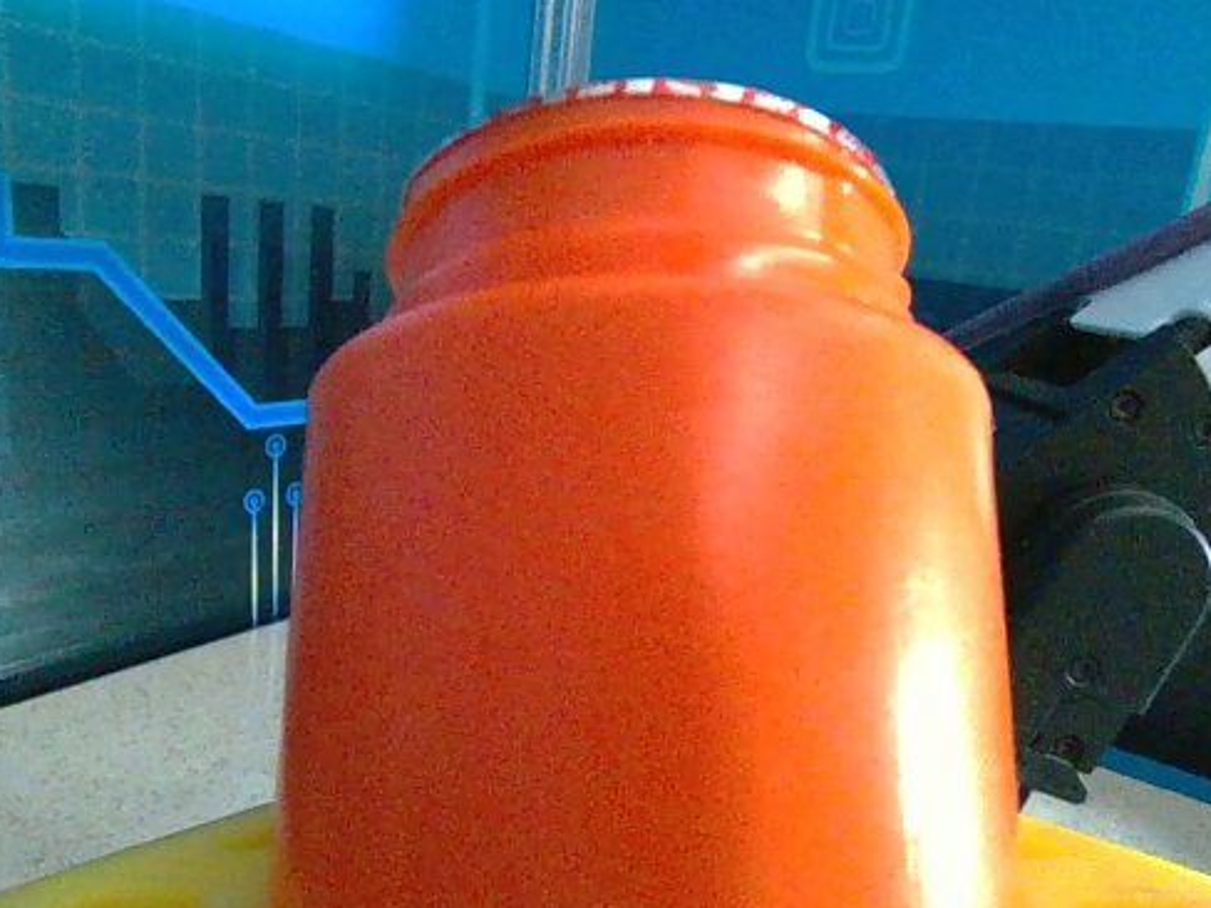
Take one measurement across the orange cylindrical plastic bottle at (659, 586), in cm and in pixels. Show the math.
Real span: about 4.6 cm
Edge pixels: (299, 586), (998, 586)
Span in the image = 998 - 299 = 699 px
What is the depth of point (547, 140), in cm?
6.2
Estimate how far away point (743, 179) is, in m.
0.063
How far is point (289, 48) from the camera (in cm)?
63.4
